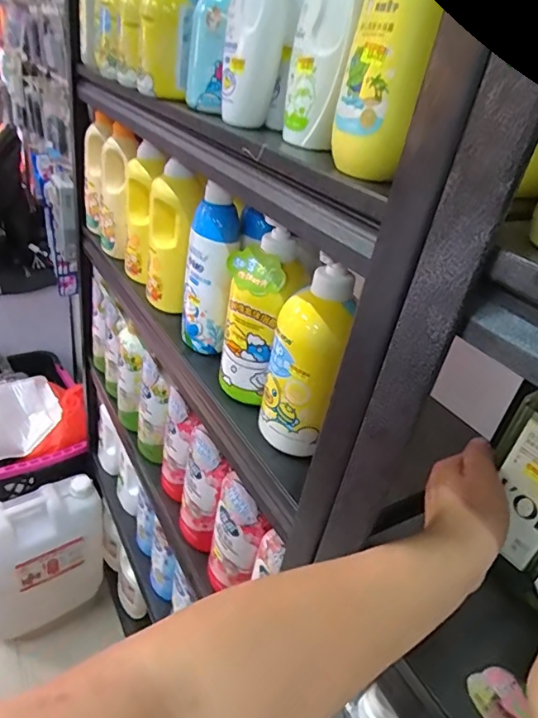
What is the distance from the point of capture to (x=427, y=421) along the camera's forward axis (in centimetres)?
68.8

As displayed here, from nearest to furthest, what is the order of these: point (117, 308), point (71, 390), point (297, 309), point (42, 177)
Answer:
point (297, 309) → point (117, 308) → point (42, 177) → point (71, 390)

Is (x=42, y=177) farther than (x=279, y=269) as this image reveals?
Yes

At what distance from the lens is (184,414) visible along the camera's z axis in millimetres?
799

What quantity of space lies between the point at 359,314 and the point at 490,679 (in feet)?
0.969

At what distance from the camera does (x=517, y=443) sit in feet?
1.421

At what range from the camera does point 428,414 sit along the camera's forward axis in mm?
683

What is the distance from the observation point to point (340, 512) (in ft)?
1.353

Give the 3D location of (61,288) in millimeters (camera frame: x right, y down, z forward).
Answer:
(-665, -226, 1518)

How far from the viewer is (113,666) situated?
0.861 feet

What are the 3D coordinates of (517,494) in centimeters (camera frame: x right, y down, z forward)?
(21.2, 11.6, 44.4)

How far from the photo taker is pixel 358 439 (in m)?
0.381

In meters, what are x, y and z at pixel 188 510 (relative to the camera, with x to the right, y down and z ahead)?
(-0.132, 0.247, 0.799)

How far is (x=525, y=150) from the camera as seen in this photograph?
0.244 metres

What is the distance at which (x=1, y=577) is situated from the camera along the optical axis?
126.2 cm

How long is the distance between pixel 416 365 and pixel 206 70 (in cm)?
41.7

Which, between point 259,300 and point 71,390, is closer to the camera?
point 259,300

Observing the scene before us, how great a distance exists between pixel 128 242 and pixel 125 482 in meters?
0.677

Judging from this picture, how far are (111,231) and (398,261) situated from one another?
2.408 feet

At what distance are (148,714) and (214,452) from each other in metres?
0.465

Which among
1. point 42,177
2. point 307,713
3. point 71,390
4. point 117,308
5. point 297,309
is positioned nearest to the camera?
point 307,713

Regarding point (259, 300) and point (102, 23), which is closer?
point (259, 300)

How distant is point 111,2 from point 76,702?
0.823 m
